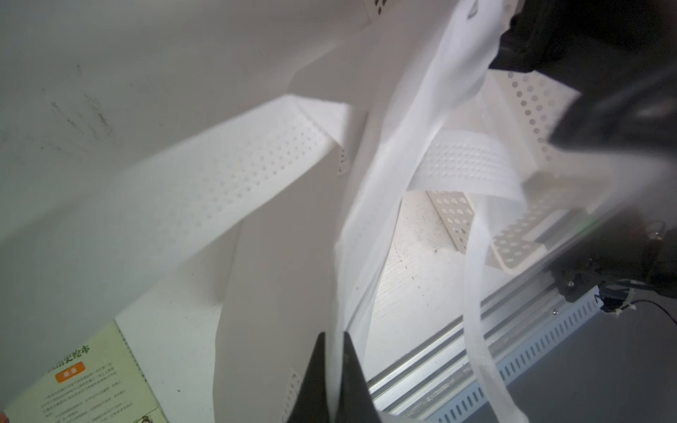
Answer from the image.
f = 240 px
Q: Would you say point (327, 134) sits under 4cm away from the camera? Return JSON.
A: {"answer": false}
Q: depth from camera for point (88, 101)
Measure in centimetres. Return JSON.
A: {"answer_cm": 27.6}
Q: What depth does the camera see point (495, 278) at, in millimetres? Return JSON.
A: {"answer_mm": 379}
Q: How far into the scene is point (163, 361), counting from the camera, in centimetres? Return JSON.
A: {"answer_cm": 29.2}
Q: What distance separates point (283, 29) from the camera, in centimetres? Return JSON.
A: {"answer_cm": 31.6}
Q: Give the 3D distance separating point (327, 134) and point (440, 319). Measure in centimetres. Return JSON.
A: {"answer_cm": 37.8}
